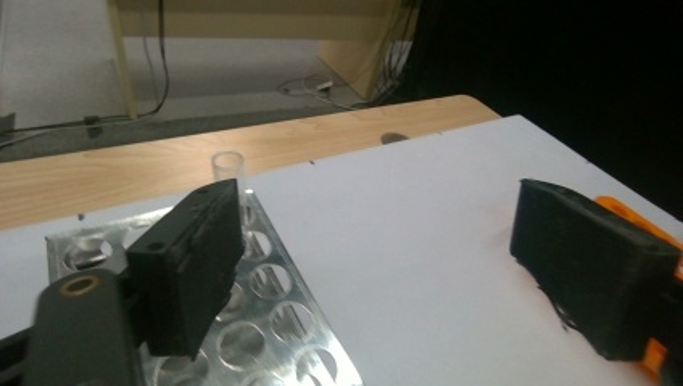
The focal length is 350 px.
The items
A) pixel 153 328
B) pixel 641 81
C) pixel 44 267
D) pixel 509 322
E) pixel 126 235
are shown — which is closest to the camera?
pixel 153 328

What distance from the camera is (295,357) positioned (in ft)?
0.480

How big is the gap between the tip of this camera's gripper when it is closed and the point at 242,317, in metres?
0.086

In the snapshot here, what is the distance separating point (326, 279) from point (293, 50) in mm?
2252

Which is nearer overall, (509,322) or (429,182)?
(509,322)

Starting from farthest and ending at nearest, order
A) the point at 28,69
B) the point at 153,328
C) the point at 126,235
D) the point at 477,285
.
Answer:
the point at 28,69
the point at 477,285
the point at 126,235
the point at 153,328

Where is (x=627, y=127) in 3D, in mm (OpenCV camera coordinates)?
(780, -178, 944)

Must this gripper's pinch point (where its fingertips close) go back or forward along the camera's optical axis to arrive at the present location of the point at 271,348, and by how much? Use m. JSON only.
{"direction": "forward", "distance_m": 0.035}

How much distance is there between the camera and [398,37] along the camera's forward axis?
1.761m

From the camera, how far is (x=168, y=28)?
1.267 meters

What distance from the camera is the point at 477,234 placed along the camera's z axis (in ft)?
1.113

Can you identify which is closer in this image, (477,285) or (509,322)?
(509,322)

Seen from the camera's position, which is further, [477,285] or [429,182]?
[429,182]

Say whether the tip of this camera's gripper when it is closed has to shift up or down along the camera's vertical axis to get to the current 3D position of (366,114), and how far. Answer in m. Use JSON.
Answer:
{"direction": "up", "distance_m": 0.114}

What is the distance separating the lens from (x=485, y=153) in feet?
1.493

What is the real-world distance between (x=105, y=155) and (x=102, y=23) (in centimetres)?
222.0

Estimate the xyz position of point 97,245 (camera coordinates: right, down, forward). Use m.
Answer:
(-0.114, 0.025, 0.163)

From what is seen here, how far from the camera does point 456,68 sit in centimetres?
137.7

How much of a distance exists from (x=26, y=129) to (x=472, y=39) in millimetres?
1674

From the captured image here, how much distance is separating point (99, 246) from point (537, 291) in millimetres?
322

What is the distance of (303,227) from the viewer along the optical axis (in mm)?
295

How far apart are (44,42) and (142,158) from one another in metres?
1.990

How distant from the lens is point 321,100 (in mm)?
1854

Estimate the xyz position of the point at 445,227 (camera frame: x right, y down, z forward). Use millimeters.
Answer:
(100, 33, 336)

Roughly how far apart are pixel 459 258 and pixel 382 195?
0.094 metres

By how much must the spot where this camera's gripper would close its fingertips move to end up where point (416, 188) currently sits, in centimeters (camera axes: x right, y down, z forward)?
(7.0, -0.6, 25.8)

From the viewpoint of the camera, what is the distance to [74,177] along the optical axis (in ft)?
1.006
